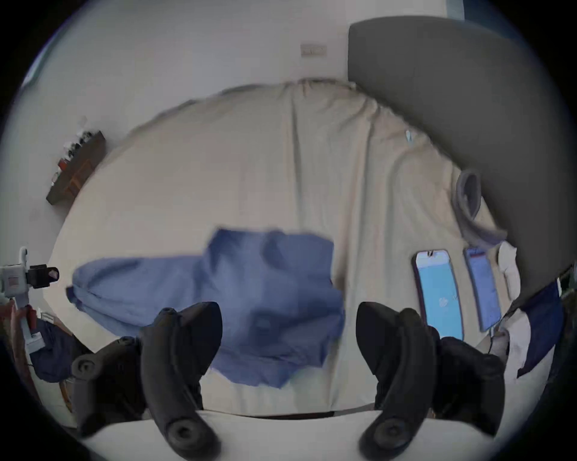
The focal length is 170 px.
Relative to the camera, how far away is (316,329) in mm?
176

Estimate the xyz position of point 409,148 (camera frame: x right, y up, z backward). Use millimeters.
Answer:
(346, 237, -372)

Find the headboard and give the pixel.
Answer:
(468, 93)

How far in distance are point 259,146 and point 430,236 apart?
43.3 centimetres

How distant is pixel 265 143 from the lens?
408mm

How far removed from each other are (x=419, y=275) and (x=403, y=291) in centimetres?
3.7

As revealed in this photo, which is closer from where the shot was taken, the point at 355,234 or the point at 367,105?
the point at 355,234

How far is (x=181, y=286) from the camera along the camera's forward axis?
218 millimetres

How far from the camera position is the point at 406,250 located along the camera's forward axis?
22.8 cm

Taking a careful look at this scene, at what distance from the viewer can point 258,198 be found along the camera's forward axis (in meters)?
0.30

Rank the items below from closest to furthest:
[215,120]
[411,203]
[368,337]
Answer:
1. [368,337]
2. [411,203]
3. [215,120]

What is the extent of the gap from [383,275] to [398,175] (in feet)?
0.76

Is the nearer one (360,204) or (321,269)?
(321,269)

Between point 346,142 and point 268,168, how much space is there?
0.22m

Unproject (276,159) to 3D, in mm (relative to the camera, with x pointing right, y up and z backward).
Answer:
(-27, 162, -365)

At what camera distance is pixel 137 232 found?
0.29 meters

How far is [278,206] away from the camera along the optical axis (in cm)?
29.2

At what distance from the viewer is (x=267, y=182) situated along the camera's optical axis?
32.5cm
